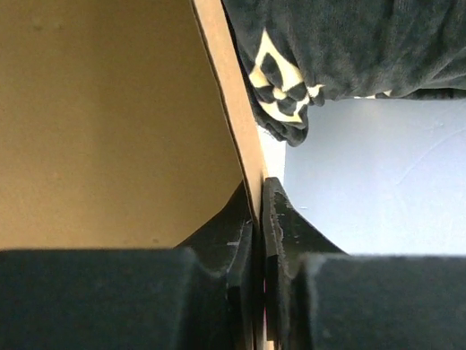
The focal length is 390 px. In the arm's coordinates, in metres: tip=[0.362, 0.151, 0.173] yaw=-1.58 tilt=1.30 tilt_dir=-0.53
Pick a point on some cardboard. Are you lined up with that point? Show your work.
Cardboard: pixel (57, 135)
Spot straight below the gripper: (190, 186)
Offset right in the picture ≈ -0.027 m
Offset up in the picture ≈ 0.023 m
Picture right, in the arm's axes = (cos(yaw), sin(yaw)) = (cos(-1.58), sin(-1.58)) = (-0.009, -1.000)
Picture up, in the arm's axes = (-sin(yaw), cos(yaw)) = (1.000, -0.009)
Move = offset right · picture right + offset up · picture up = -0.027 · (-0.009, -1.000) + 0.023 · (1.000, -0.009) = (0.023, 0.027) m
Goal = tip + move = (0.362, 0.151) + (0.023, 0.027) = (0.385, 0.178) m
Length of the move = √(0.023² + 0.027²) = 0.035 m
Lined up (within 0.02 m)? 0.035 ≥ 0.02, so no
